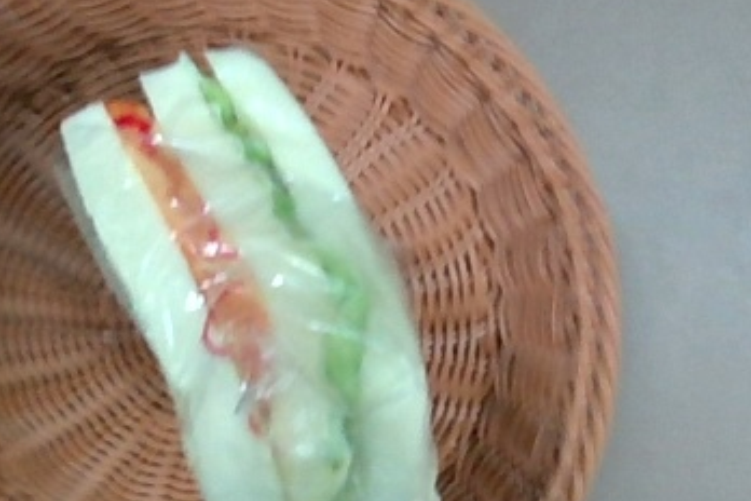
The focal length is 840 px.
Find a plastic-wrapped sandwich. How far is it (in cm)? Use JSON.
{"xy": [253, 275], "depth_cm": 13.1}
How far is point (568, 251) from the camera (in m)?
0.285
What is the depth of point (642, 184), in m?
0.330
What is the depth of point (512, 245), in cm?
31.1
